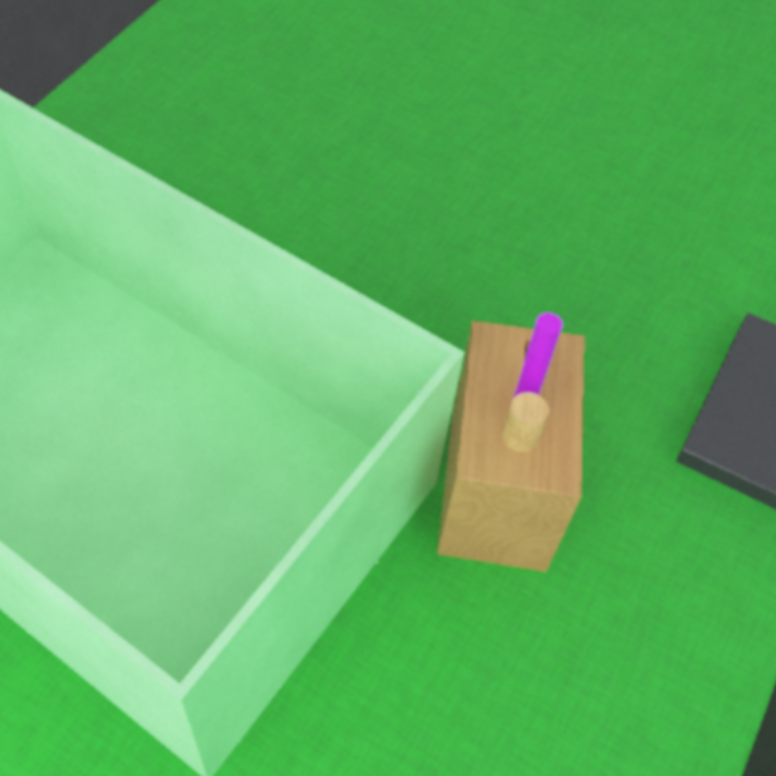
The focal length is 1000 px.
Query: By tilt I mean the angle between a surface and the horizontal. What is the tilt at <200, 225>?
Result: about 89°
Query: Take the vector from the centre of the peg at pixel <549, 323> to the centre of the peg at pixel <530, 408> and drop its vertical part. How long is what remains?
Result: about 0.022m
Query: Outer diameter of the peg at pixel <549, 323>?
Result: about 0.011m
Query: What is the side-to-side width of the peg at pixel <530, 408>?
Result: about 0.016m
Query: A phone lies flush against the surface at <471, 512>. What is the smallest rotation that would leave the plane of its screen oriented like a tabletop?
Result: about 90°
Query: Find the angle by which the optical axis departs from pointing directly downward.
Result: about 34°
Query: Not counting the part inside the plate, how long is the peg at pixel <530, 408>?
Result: about 0.024m
